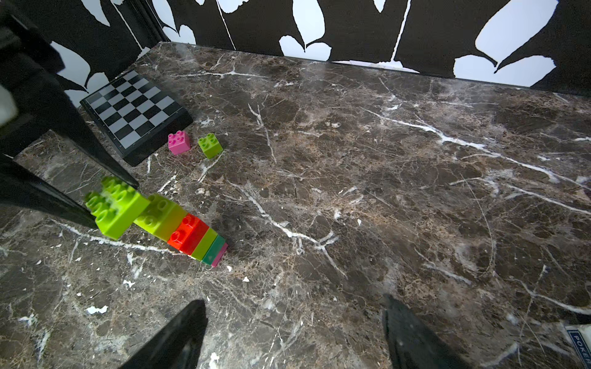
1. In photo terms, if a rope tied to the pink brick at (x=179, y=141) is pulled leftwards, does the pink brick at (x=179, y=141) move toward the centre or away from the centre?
away from the centre
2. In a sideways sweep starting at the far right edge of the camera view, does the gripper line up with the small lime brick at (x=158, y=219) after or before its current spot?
after
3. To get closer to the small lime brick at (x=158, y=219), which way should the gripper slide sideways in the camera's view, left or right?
left
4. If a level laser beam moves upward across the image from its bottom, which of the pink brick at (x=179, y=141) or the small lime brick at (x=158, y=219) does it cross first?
the small lime brick
